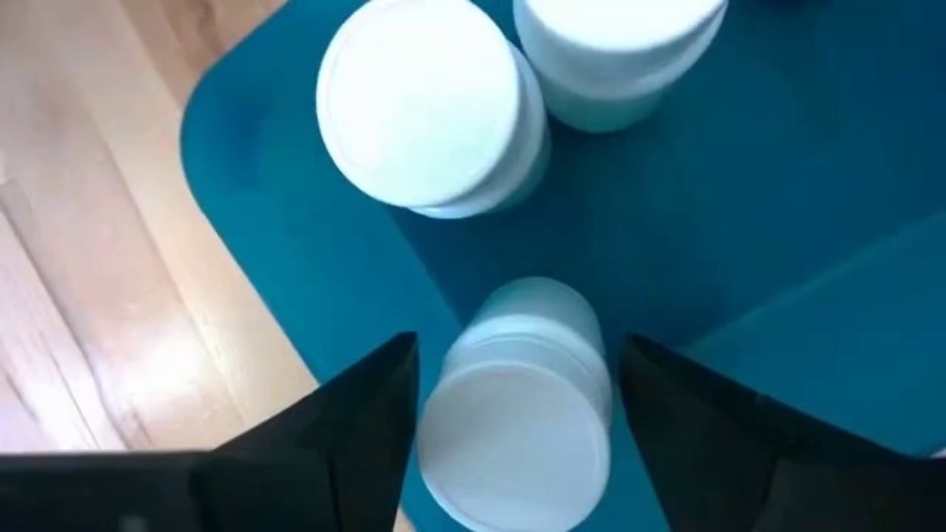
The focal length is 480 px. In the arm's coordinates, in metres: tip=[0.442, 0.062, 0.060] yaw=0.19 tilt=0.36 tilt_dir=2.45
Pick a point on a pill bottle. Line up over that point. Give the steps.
Pill bottle: pixel (516, 421)
Spot straight below the gripper: (521, 354)
Error right in the image ≈ 0.005 m
Error up in the image ≈ -0.003 m
Image right, in the arm's axes = (cos(yaw), sin(yaw)) = (cos(0.19), sin(0.19)) = (0.982, 0.189)
Image up, in the arm's axes = (-sin(yaw), cos(yaw)) = (-0.189, 0.982)
Move = error right × image right + error up × image up = 0.005 × (0.982, 0.189) + (-0.003) × (-0.189, 0.982) = (0.005, -0.002) m
Goal = tip + move = (0.442, 0.062) + (0.005, -0.002) = (0.447, 0.060) m
Distance to move = √(0.005² + (-0.002)²) = 0.005 m
Lined up before moving (within 0.02 m)? 0.005 < 0.02, so yes
